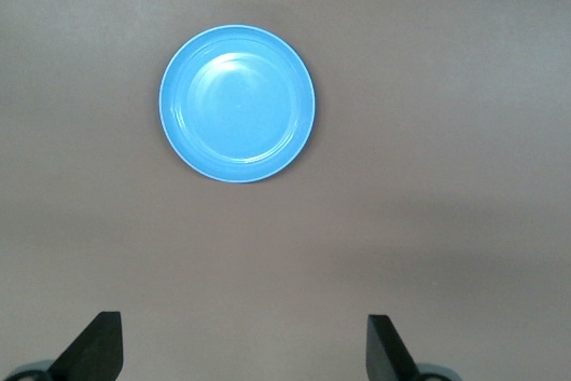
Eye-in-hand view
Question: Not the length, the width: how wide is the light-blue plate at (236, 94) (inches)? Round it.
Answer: ~8 in

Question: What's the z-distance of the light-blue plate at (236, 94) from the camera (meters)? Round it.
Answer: ~0.54 m

